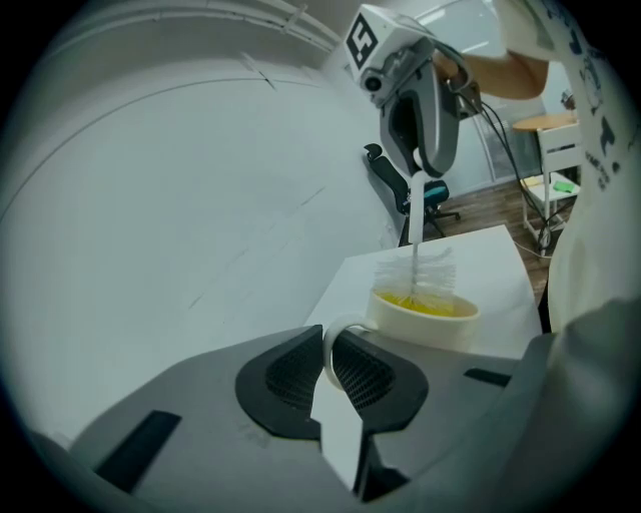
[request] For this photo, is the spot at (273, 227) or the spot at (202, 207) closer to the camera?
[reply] The spot at (202, 207) sits closer.
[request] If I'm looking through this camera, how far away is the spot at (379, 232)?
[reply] Roughly 141.1 cm from the viewpoint.
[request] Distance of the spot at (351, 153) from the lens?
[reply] Roughly 133.7 cm from the viewpoint.
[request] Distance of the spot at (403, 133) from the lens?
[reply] 12.7 cm or so.
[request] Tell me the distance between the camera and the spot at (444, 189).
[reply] 118.7 cm or so.
